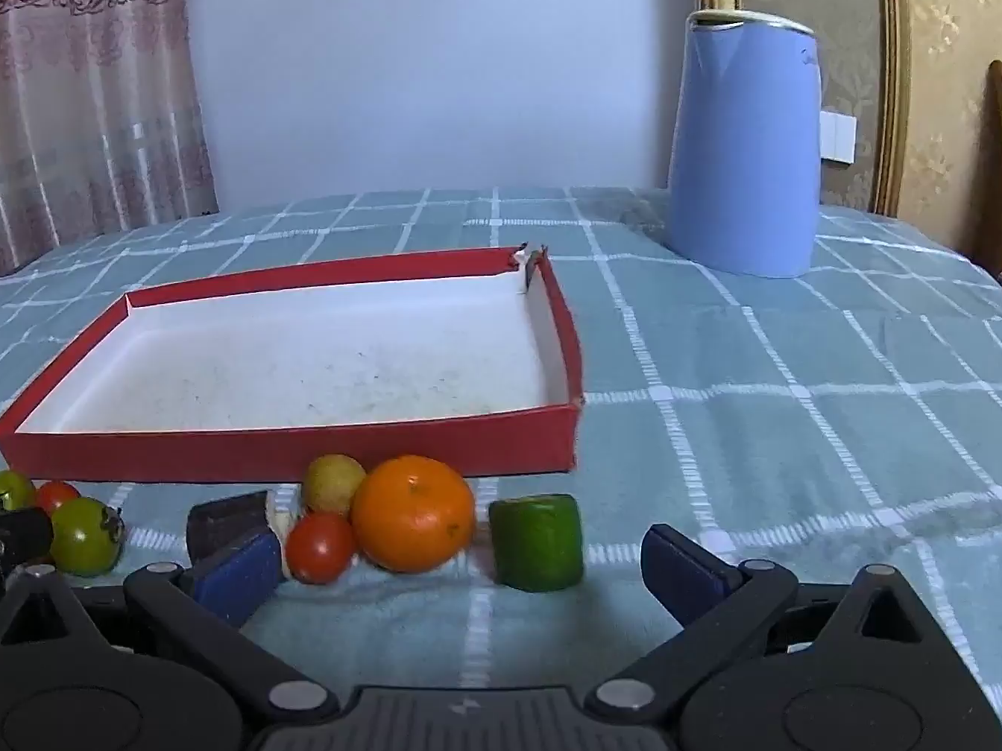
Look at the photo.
[request] Is this statement false or true: the red tomato at (320, 547) is not to the right of the green chunk?
[reply] true
[request] Loading items starting from the right side of the image, is the green chunk loaded after or before the tall blue jug?
[reply] after
[request] To switch this shot from landscape to portrait, suppose you rotate it a quarter turn to the left, counterclockwise. Would the red tomato at (320, 547) then sit below or above the tall blue jug?
[reply] below
[request] If the gripper is at the image centre, which way, left or right, must it move in the image to reach the shallow red box at (291, 450)?
[reply] left
[request] If a curtain were drawn across the photo starting from the left edge, would the shallow red box at (291, 450) be hidden before the centre is?
[reply] yes
